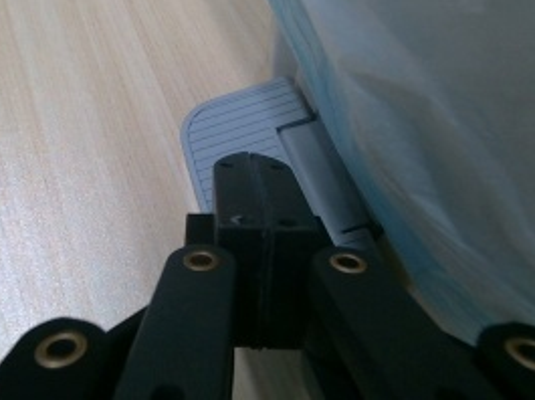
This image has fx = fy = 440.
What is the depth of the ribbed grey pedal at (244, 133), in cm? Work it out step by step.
Physical size: about 3.4 cm
Endpoints: (188, 167), (301, 100)
Size in the image = sqrt((301 - 188)^2 + (167 - 100)^2) = 131 px
Depth = focal length * physical size / size in the image = 440 * 3.4 / 131 = 11.4 cm
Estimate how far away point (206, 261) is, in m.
0.070
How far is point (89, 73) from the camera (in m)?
0.151
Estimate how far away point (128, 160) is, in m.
0.135
